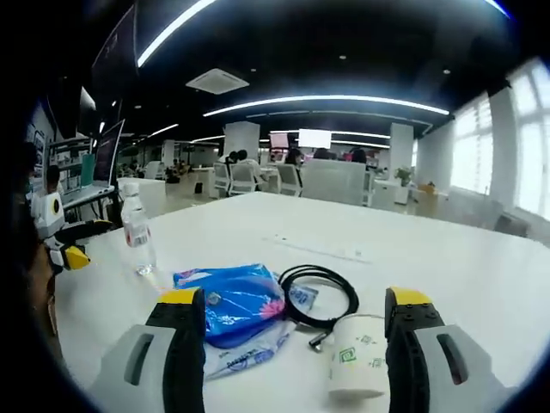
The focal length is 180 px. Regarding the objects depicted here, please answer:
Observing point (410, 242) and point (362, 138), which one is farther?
point (362, 138)

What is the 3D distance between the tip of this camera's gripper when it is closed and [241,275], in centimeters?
12.3

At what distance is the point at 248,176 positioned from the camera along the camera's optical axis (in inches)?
114.59

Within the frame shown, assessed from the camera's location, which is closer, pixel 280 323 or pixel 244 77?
pixel 280 323

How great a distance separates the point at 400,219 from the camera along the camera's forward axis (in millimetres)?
755

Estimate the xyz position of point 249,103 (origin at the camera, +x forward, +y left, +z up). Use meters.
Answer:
(3.862, 1.046, 2.638)

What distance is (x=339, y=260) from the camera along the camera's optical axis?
0.400 m

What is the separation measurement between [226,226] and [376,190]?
249.5 centimetres

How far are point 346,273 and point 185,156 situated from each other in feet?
18.650

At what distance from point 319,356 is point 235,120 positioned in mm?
5613

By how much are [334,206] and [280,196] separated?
34.0 centimetres

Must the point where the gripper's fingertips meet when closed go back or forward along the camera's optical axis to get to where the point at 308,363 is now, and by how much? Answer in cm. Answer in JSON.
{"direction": "forward", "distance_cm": 2.6}

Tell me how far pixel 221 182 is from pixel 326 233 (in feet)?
10.344

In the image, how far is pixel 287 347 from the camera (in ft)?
0.583

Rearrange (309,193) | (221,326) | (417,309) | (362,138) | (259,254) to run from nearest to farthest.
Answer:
1. (417,309)
2. (221,326)
3. (259,254)
4. (309,193)
5. (362,138)

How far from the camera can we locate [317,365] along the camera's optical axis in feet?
0.496

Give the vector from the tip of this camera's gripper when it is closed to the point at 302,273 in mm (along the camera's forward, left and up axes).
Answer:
(176, -6, -54)

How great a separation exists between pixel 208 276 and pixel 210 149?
5424 mm

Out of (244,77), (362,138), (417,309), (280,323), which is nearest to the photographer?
(417,309)

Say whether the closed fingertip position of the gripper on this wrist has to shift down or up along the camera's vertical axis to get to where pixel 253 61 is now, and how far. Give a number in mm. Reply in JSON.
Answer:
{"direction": "up", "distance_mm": 2695}

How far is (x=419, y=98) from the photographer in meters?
2.795

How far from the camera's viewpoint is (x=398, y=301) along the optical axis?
78 mm

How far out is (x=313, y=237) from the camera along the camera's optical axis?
522mm

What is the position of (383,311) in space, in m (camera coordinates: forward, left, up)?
(0.232, -0.147, -0.162)

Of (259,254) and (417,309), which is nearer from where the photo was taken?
(417,309)

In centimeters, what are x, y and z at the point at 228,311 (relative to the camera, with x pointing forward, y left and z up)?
(18.6, 7.7, -12.1)

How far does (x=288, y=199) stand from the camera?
3.395ft
